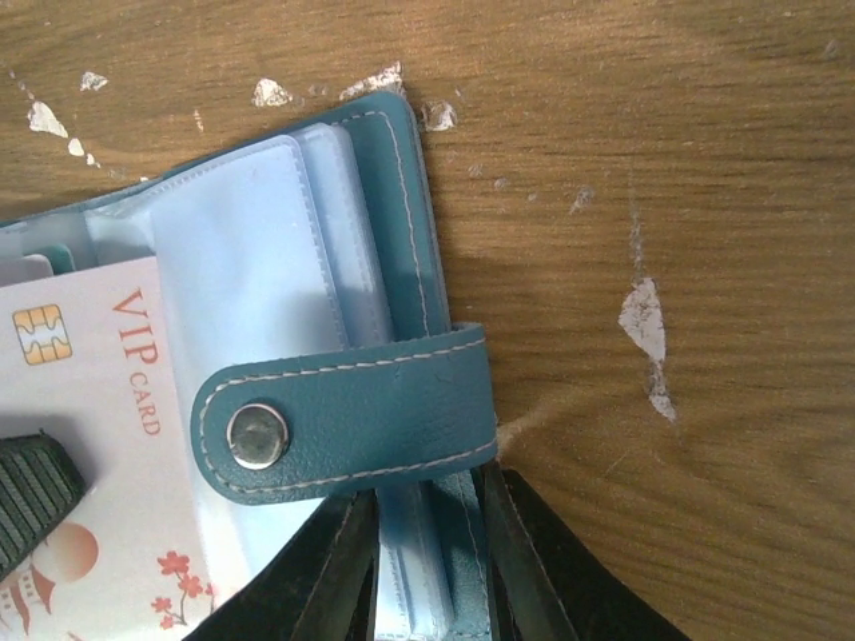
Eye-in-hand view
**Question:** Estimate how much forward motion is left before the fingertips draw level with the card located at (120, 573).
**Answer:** 5 mm.

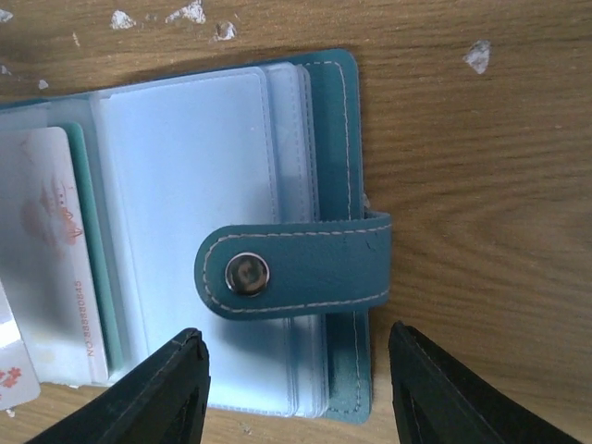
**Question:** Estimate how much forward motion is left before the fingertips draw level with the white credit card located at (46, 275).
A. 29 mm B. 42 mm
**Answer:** A

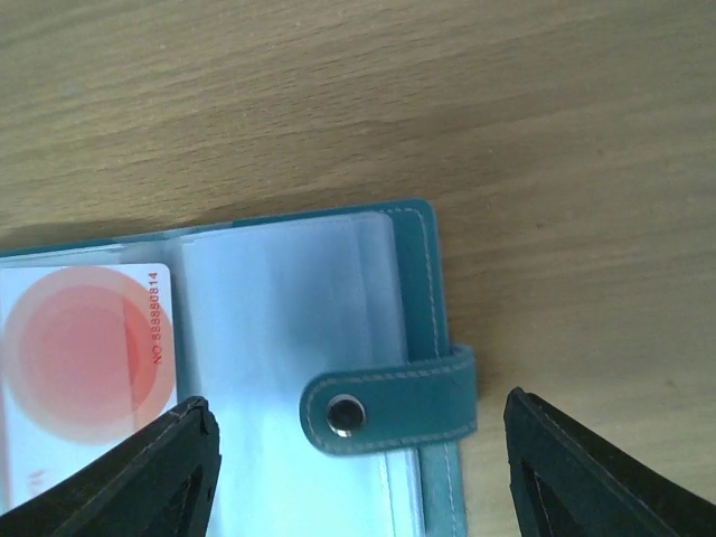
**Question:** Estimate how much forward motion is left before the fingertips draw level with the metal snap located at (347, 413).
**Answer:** 10 mm.

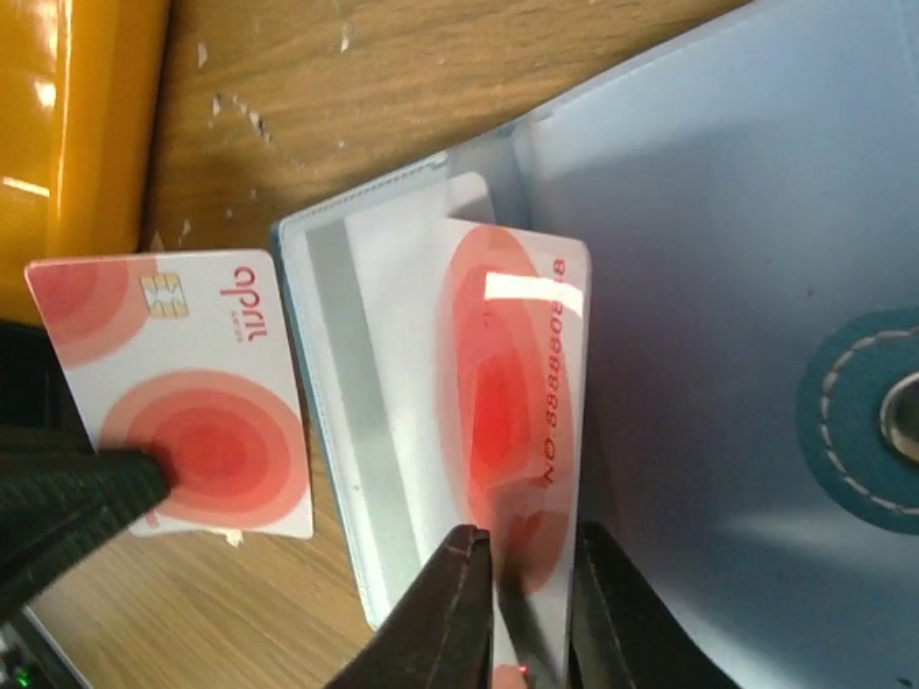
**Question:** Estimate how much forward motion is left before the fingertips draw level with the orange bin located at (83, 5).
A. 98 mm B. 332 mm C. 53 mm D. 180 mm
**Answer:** A

